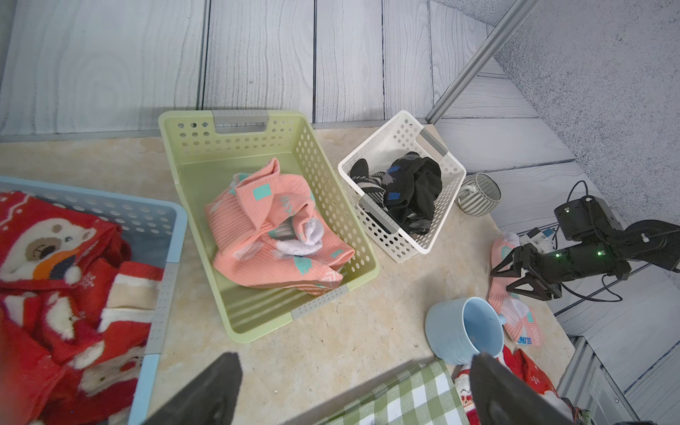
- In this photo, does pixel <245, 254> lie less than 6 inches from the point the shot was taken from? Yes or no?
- no
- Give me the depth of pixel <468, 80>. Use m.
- approximately 0.679 meters
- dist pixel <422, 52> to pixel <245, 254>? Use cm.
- approximately 56.2 centimeters
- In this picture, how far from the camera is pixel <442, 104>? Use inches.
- approximately 29.3 inches
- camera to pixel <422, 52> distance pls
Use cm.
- approximately 55.0 centimeters
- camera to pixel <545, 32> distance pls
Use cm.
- approximately 55.1 centimeters
